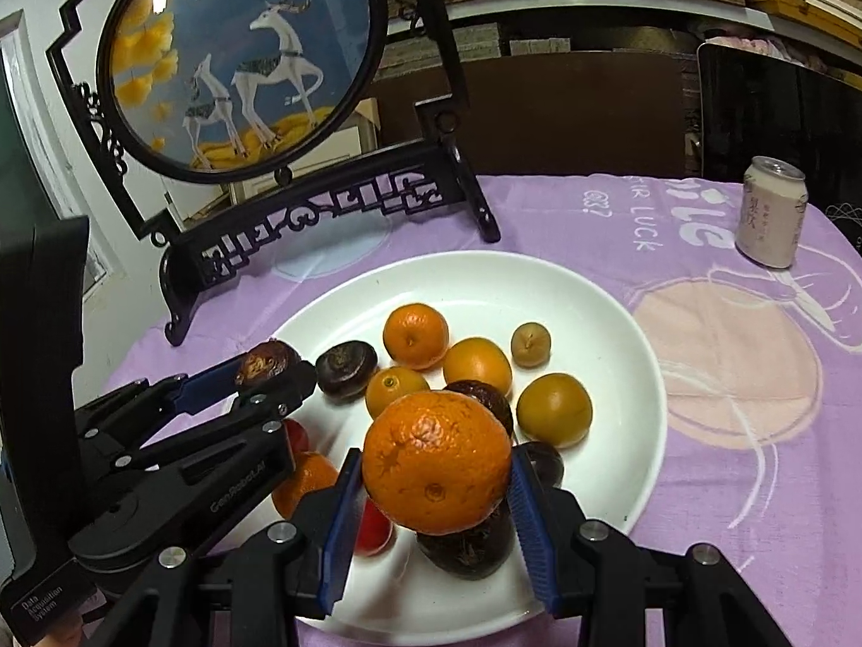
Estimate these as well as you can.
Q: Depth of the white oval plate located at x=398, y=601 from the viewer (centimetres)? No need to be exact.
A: Estimated at 15 cm.
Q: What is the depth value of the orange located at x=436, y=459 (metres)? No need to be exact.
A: About 0.10 m.
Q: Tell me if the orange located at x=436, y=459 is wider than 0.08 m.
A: No
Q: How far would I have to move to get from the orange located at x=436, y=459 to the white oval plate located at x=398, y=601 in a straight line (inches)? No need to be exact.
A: Approximately 4 in.
